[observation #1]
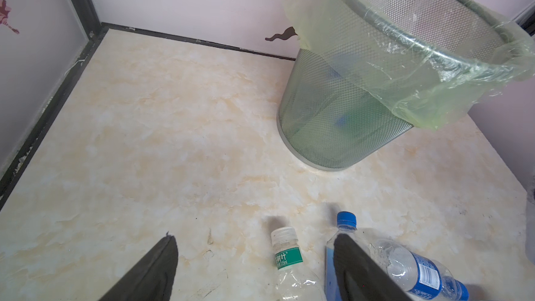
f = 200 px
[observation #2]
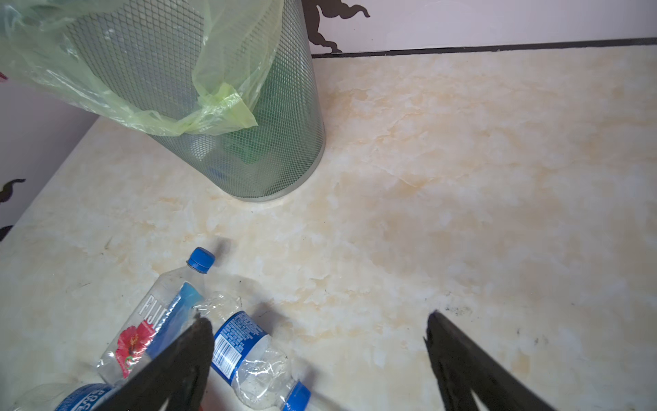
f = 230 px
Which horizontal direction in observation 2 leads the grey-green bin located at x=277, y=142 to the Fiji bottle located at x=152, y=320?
Left.
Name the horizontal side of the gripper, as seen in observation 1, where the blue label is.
Right.
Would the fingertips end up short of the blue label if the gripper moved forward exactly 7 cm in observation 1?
Yes.
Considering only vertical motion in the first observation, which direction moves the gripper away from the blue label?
Up.
